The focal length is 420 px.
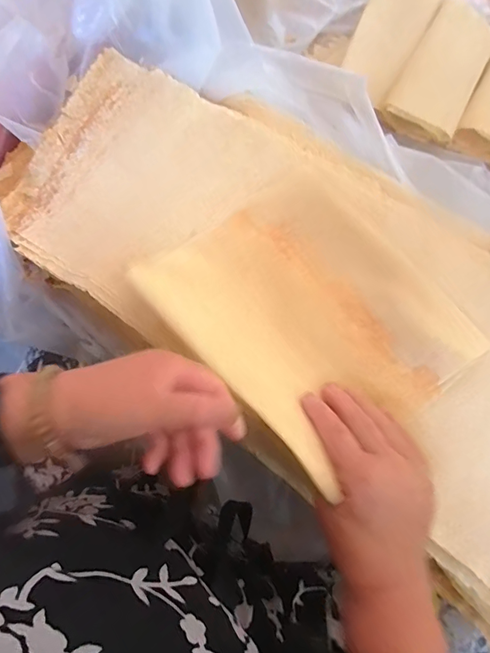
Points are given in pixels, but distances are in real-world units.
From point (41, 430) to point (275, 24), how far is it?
2.393 feet

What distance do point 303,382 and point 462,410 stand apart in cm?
14.4

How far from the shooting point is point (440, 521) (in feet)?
1.16

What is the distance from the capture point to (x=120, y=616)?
0.802ft

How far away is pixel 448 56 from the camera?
0.66 m

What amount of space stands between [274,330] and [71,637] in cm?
27.0

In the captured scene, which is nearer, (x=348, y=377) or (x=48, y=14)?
(x=348, y=377)

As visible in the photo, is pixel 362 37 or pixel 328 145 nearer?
pixel 328 145

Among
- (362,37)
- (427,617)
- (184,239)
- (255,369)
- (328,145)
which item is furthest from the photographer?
(362,37)

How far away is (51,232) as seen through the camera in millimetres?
494

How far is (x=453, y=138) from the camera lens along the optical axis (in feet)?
2.08

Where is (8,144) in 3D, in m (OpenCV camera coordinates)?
(-0.303, -0.233, 0.547)

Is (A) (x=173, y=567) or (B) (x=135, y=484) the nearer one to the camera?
(A) (x=173, y=567)

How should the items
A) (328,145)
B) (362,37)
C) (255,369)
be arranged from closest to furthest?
(255,369)
(328,145)
(362,37)

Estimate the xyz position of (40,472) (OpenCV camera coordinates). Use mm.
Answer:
(-227, 162, 469)

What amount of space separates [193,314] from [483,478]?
0.952 ft

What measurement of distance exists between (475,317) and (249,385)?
22.5 centimetres

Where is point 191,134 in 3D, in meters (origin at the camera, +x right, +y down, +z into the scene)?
(-0.063, -0.226, 0.502)

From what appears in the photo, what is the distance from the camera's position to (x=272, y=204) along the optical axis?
453mm

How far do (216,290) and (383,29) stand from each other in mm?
559

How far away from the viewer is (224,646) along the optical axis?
279 millimetres

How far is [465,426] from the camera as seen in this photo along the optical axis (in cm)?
37.4

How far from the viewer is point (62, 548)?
0.28 m
